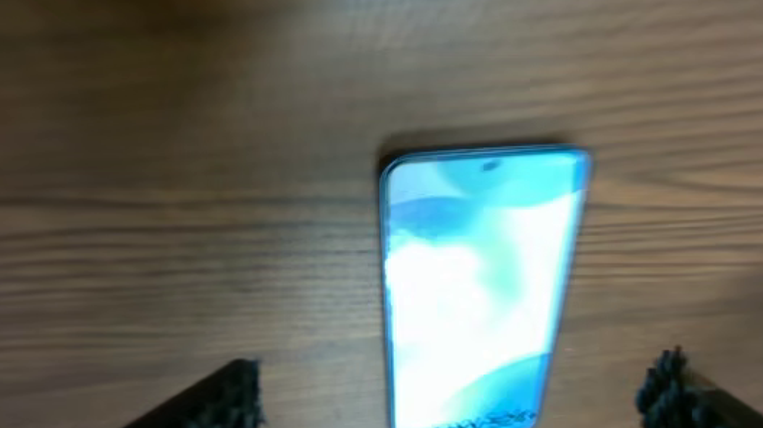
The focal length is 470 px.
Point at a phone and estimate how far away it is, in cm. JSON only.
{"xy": [481, 206], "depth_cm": 17.1}
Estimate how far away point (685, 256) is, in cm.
22.1
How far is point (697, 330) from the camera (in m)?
0.252
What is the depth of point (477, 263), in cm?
18.5
